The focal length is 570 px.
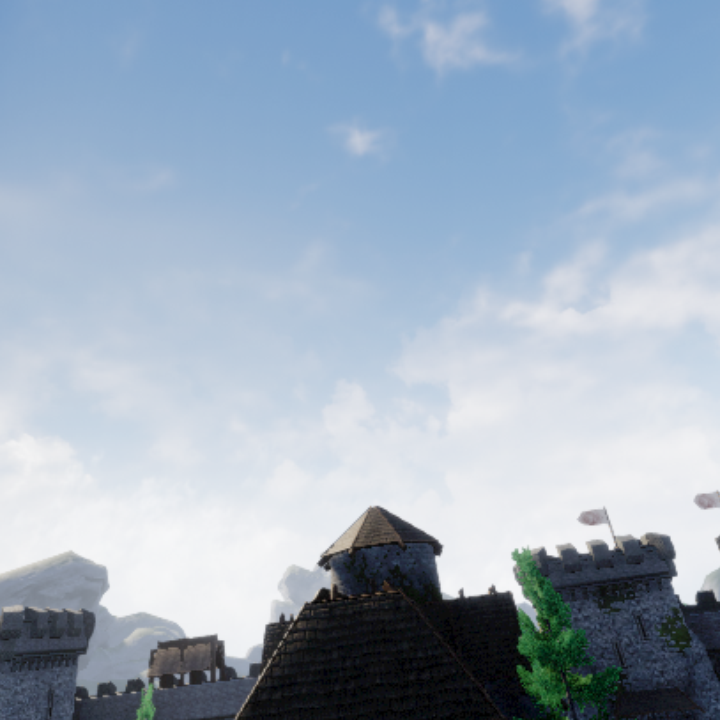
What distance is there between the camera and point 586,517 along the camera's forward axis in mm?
60185

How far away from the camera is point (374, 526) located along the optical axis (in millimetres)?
29712

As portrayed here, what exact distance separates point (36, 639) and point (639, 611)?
48.2m

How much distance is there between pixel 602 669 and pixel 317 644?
40.1 metres

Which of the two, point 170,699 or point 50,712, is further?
point 170,699

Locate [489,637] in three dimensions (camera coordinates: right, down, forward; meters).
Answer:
(5.66, 12.26, 26.44)

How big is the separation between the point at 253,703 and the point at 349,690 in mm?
2567

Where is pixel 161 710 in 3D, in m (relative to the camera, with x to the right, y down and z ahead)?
(-17.84, 30.94, 51.87)

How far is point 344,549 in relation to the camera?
2847 cm

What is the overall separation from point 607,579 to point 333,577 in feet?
99.2

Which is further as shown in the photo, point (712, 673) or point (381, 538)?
point (712, 673)

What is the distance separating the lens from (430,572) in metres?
28.9

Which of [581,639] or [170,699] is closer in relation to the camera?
[581,639]

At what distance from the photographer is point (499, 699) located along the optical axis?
82.4 ft

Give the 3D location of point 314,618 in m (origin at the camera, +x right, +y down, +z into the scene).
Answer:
(-1.43, 7.56, 17.26)

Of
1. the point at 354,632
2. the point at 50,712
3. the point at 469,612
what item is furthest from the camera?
the point at 50,712

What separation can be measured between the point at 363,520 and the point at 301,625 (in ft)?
43.5

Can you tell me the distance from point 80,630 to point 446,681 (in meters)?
46.4

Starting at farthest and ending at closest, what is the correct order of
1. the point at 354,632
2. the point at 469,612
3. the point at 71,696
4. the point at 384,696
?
1. the point at 71,696
2. the point at 469,612
3. the point at 354,632
4. the point at 384,696

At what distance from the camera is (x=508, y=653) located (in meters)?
25.7

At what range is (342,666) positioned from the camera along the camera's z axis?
52.2ft

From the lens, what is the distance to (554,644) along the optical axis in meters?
17.3

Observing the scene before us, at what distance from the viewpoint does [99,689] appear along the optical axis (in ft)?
188
